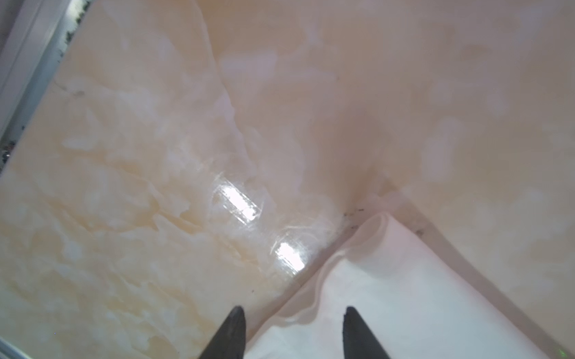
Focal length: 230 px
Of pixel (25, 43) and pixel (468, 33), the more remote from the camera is pixel (25, 43).
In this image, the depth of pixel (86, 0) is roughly 102 millimetres.
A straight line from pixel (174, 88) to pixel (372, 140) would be 91 millimetres long.
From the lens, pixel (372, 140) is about 101 millimetres away.
